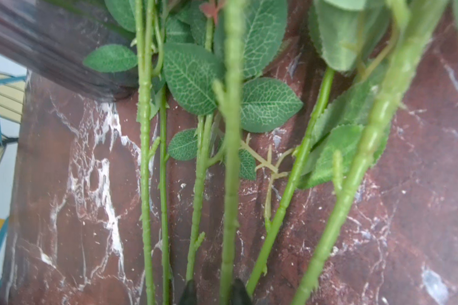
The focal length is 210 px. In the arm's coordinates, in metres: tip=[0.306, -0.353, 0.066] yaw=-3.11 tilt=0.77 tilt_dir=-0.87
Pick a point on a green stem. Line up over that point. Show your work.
Green stem: pixel (329, 75)
Going straight down, the gripper lands at: (254, 257)
Offset right in the image ≈ 0.050 m
Offset up in the image ≈ 0.097 m
Image right, in the arm's axes = (cos(yaw), sin(yaw)) = (cos(-3.11), sin(-3.11)) = (-1.000, -0.032)
Image up, in the arm's axes = (-sin(yaw), cos(yaw)) = (0.032, -1.000)
Move = offset right * image right + offset up * image up = 0.050 * (-1.000, -0.032) + 0.097 * (0.032, -1.000) = (-0.047, -0.099) m
Target = tip + move = (0.306, -0.353) + (-0.047, -0.099) = (0.259, -0.452) m
Distance to move = sqrt((-0.047)^2 + (-0.099)^2) = 0.110 m
Lined up before the move (within 0.02 m)? 0.110 >= 0.02, so no
